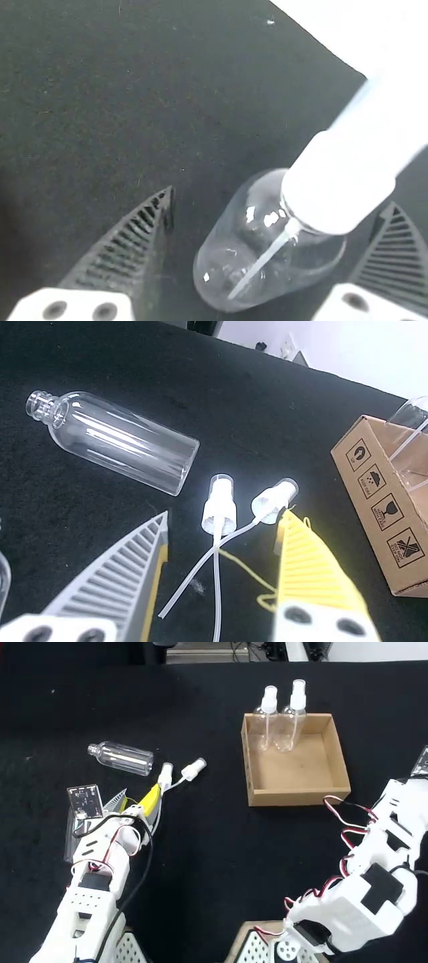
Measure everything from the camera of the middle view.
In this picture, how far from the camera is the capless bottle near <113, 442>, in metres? About 0.21 m.
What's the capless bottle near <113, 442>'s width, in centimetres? About 5 cm.
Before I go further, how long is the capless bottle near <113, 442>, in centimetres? About 12 cm.
